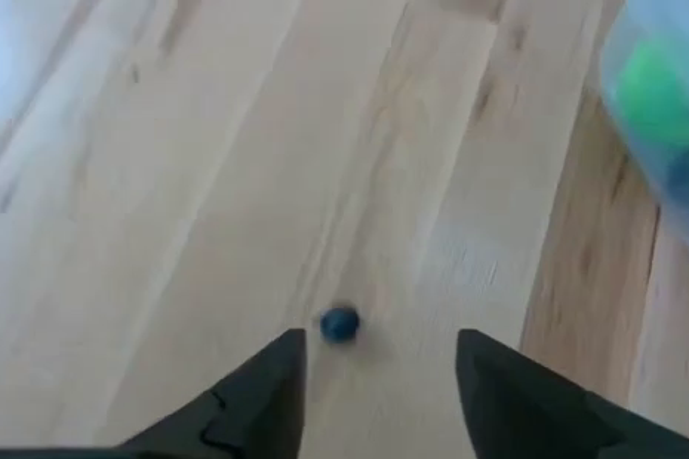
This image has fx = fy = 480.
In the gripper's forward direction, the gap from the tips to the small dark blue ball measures 2.4 in.
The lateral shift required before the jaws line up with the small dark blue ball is 0.5 in to the left.
